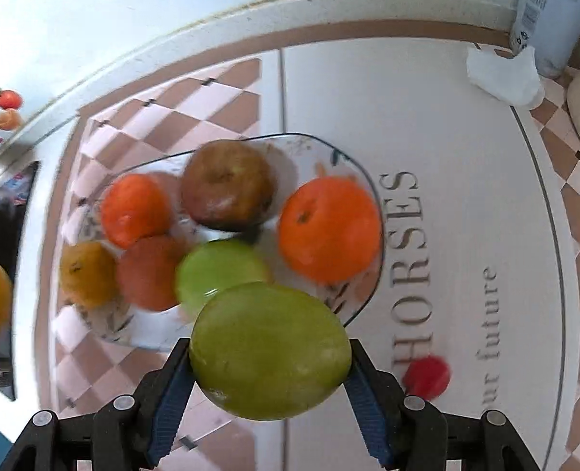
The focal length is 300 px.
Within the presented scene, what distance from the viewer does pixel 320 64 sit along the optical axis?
26.5 centimetres

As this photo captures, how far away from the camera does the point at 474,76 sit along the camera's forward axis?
21.5cm

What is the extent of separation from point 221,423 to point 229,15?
1.333 feet

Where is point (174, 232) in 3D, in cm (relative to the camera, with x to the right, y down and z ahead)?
(-9.7, -0.4, 23.6)

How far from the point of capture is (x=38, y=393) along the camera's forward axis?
238mm

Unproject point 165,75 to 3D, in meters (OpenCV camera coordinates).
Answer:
(-0.154, -0.212, 0.319)

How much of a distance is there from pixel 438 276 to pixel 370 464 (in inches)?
5.61

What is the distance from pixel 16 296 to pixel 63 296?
0.152 meters

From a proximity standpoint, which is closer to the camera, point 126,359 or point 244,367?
point 244,367

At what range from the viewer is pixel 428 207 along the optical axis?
202mm

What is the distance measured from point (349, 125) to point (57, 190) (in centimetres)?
38.4

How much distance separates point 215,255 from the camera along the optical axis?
16.7 centimetres

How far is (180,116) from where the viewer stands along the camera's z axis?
28.7 centimetres

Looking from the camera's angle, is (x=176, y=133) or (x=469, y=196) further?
(x=176, y=133)

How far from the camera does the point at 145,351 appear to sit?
220mm

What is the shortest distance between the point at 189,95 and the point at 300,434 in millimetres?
344

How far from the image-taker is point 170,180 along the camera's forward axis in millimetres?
242

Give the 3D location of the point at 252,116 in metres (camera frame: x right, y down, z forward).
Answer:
(-0.033, -0.112, 0.262)

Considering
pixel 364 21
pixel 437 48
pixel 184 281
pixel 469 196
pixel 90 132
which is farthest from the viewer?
pixel 90 132

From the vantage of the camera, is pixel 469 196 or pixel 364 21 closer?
pixel 469 196

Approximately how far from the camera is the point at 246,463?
0.175 m

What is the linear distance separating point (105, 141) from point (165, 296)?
0.853 ft

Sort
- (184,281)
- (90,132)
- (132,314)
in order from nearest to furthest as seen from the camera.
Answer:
(184,281)
(132,314)
(90,132)
